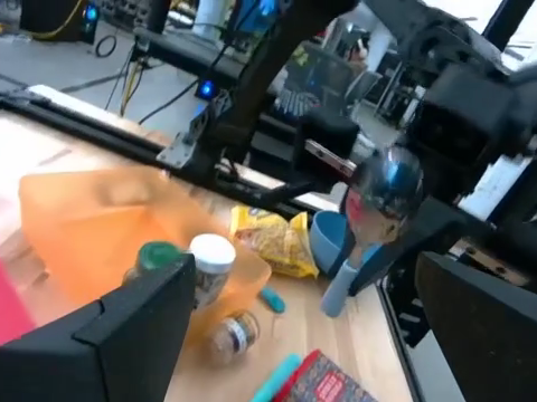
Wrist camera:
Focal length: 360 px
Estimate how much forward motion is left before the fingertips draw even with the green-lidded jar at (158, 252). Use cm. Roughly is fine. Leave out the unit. 18
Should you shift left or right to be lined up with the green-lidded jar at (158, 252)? left
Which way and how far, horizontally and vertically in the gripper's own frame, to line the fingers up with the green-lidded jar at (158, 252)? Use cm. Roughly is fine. left 11, down 9
